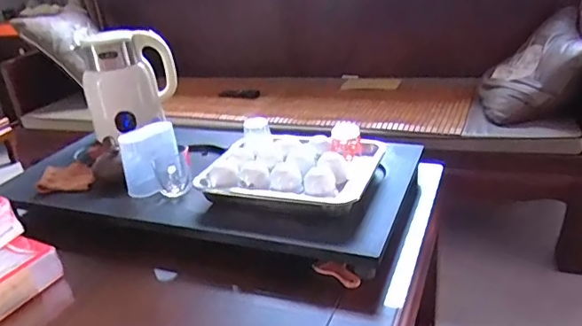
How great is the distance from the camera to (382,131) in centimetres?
149.6

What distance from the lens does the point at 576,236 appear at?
1.511 m

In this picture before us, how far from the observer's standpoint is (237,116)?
168.8 centimetres

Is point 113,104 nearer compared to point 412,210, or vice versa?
point 412,210

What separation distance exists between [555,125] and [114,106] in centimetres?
115.9

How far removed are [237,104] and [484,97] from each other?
2.776ft

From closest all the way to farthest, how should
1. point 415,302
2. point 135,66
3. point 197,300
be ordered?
point 197,300, point 415,302, point 135,66

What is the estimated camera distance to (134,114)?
114.9 centimetres

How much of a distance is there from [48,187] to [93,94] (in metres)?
0.258

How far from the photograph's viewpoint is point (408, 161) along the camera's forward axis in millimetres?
915

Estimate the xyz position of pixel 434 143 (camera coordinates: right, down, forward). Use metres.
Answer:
(0.420, -0.059, 1.460)

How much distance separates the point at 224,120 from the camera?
1709 millimetres

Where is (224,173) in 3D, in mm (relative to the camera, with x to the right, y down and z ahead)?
(-112, 17, 840)

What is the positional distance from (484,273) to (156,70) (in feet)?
3.551

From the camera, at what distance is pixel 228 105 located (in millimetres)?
1781

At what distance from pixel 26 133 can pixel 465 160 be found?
5.923 feet

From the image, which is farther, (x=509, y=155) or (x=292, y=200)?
(x=509, y=155)

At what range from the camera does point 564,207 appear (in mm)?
1420

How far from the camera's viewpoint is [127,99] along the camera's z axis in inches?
44.61

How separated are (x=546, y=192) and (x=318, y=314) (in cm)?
102.2

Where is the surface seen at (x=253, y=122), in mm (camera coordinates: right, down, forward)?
(-71, -76, 940)

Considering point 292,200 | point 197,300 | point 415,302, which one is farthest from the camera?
point 415,302

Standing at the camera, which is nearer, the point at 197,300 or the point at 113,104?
the point at 197,300
